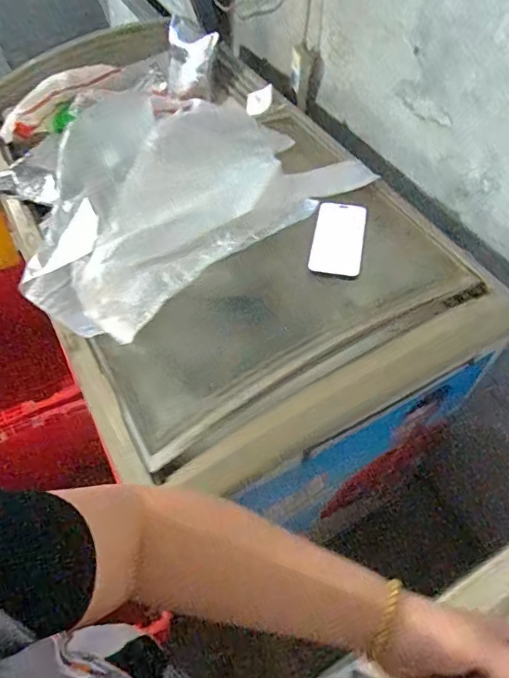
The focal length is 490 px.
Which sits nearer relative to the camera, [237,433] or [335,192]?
[237,433]

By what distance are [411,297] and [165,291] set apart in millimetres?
365

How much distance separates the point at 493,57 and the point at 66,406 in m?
1.17

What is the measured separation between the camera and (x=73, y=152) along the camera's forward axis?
0.93 metres

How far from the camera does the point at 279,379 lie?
2.156ft

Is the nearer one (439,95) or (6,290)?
(439,95)

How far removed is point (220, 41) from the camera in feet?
3.80

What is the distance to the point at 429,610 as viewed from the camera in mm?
321

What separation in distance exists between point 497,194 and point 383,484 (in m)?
0.61

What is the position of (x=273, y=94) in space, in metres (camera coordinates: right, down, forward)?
(0.039, -0.510, 1.032)

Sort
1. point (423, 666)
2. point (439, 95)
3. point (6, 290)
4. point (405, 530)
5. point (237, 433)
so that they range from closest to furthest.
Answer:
point (423, 666) → point (237, 433) → point (439, 95) → point (405, 530) → point (6, 290)

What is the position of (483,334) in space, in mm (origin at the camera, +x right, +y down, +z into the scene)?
(315, -6, 678)

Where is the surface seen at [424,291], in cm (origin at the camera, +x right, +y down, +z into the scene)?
(25.4, -7.2, 74.0)

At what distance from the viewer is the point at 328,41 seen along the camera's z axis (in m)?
1.11

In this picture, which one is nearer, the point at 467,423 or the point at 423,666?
the point at 423,666

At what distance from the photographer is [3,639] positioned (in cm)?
21.4

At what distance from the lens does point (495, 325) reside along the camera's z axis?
2.247 feet

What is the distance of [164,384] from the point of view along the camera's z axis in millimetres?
734

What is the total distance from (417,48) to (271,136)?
11.82 inches

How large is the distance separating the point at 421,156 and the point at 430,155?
0.078ft

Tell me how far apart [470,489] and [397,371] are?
0.48m

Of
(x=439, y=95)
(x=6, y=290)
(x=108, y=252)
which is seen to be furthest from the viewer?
(x=6, y=290)

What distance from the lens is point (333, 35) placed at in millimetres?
1096
